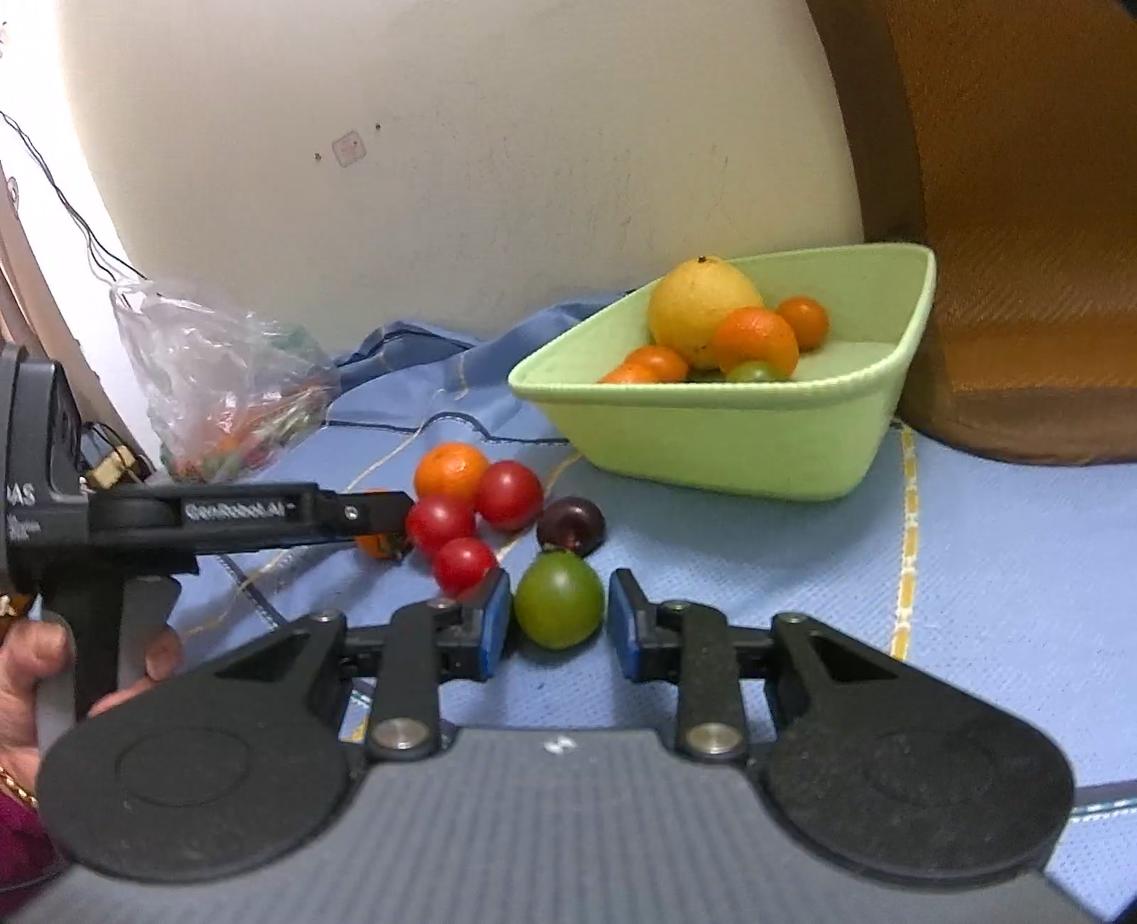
Q1. width check, the green fruit at pixel (x=558, y=601) vs 4 cm: is it wider
Answer yes or no.
A1. No

Q2. From this vantage point, how far off is the yellow fruit at pixel (x=688, y=303)? Answer in centimetres. Round it.
A2. 25

Q3. For this photo, is the small orange at pixel (x=747, y=332) or the green fruit at pixel (x=558, y=601) closer to the camera?
A3. green fruit

Q4. How long would a straight line from the yellow fruit at pixel (x=688, y=303) to the green fruit at pixel (x=558, y=601) be? Answer in centimetres. Round it.
A4. 17

